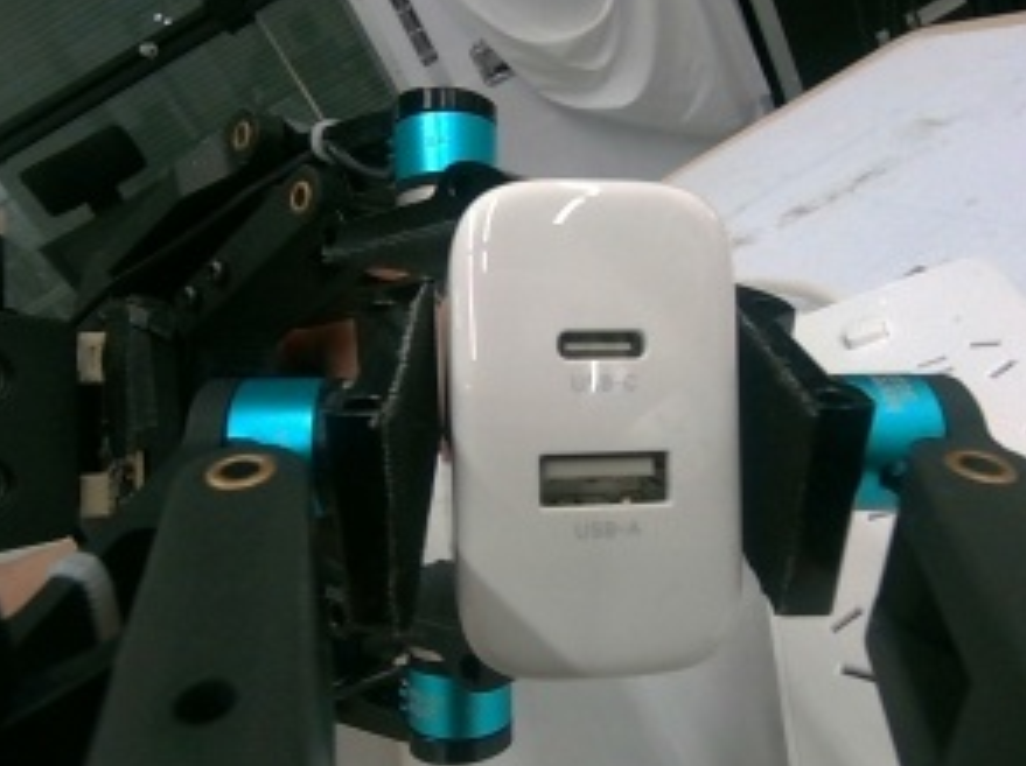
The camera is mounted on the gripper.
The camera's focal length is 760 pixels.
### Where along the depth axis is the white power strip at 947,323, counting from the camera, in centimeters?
22.7 centimeters.

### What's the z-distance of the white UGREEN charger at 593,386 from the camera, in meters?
0.086 meters.

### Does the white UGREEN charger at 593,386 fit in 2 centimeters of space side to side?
Nope.

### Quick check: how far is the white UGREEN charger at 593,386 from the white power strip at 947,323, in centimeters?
18.7 centimeters.

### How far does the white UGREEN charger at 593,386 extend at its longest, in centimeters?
5.6 centimeters.

